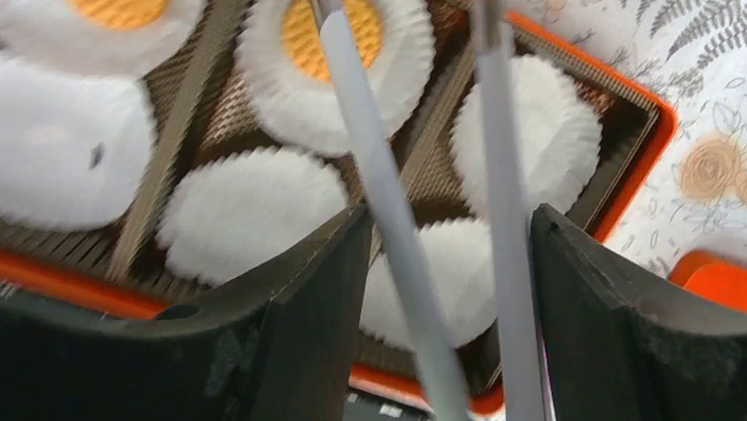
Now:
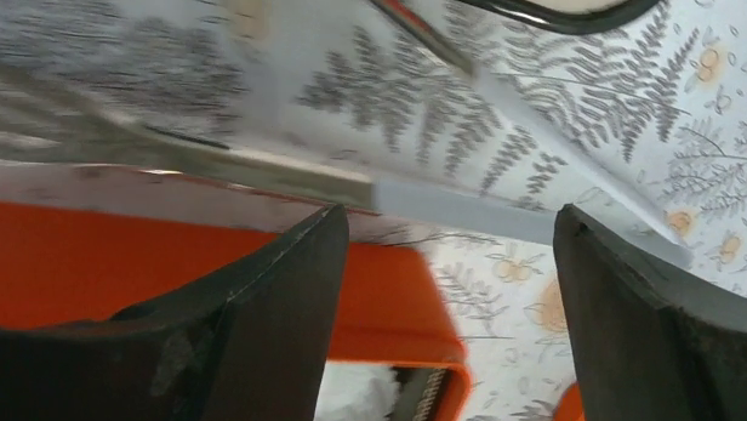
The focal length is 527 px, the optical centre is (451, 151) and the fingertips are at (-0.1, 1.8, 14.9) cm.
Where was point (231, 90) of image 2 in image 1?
out of view
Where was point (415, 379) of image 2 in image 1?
[612, 159]
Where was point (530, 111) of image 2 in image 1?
[712, 5]
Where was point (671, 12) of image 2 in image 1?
out of view
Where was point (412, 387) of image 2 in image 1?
[611, 164]
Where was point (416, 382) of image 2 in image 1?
[611, 164]
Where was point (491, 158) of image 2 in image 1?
[680, 32]
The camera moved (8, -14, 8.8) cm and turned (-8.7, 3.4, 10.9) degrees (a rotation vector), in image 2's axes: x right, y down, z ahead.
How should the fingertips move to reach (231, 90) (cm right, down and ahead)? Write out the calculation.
Match in image 1: out of view, so can't triangulate
Depth ≈ 16.8 cm
Right of the camera = (x - centre x) × depth / focal length = (231 - 451) × 16.8 / 527 = -7.0 cm
Down from the camera = (y - centre y) × depth / focal length = (90 - 151) × 16.8 / 527 = -1.9 cm
From the fingertips = (right, down, depth) - fingertips = (-7.0, -1.9, 16.8) - (-0.1, 1.8, 14.9) = (-6.9, -3.7, 1.9) cm
Between the fingers? no
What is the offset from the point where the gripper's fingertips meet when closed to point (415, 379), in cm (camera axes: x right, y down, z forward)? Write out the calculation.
Match in image 1: (612, 159)
Lens distortion: small
Corrected for the turn = (612, 159) rotated by (8.7, -3.4, -10.9) degrees = (571, 52)
Parallax in y = 52 - 379 = -327 px
Pixels from centre = 52 - 151 = -99 px
Depth = (focal length × move down - pixels from centre × move ahead) / parallax = (527 × (-14) - (-99) × 8.8) / (-327) = (-7378 - (-871.2)) / (-327) = -6506.8 / (-327) = 19.9 cm
Right of the camera = (x - centre x) × depth / focal length = (415 - 451) × 19.9 / 527 = -1.4 cm
Down from the camera = (y - centre y) × depth / focal length = (379 - 151) × 19.9 / 527 = 8.6 cm
From the fingertips = (right, down, depth) - fingertips = (-1.4, 8.6, 19.9) - (-0.1, 1.8, 14.9) = (-1.3, 6.8, 5.0) cm
Between the fingers? no
